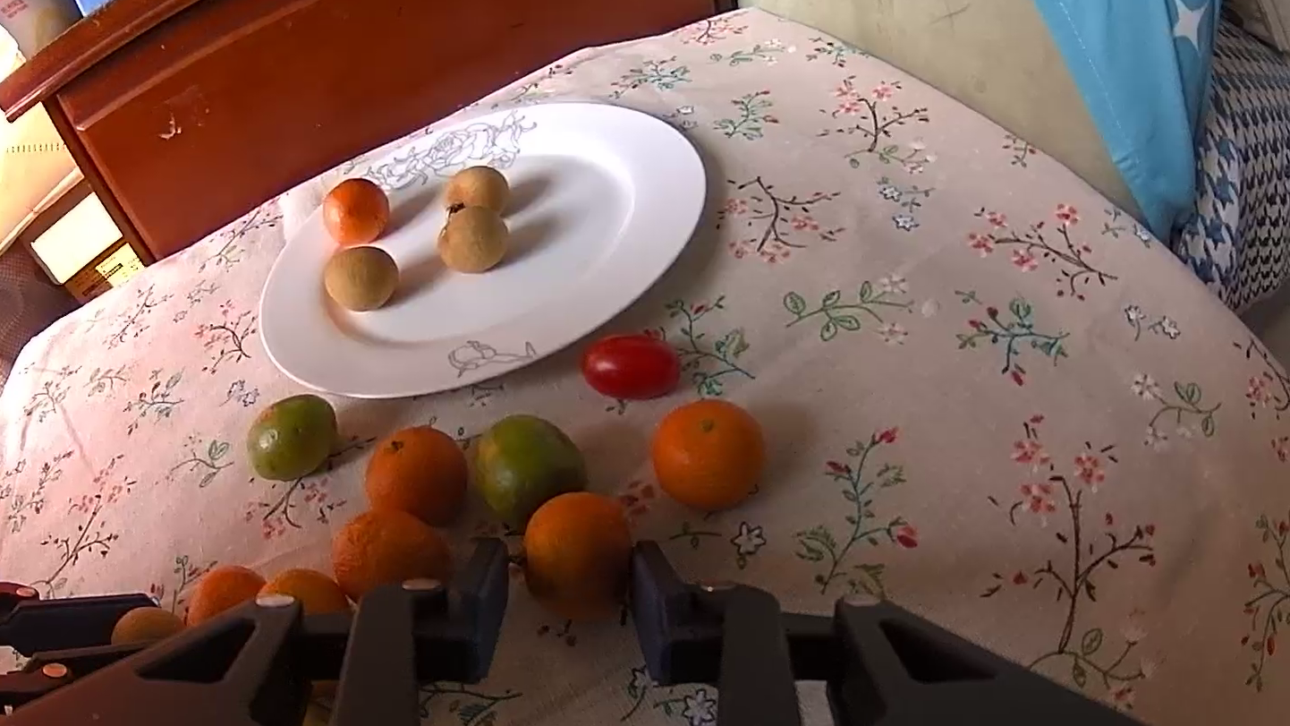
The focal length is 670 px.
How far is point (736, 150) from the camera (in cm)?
28.0
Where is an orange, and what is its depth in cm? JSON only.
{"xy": [575, 550], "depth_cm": 13.8}
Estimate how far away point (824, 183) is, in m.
0.251
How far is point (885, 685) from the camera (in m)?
0.065
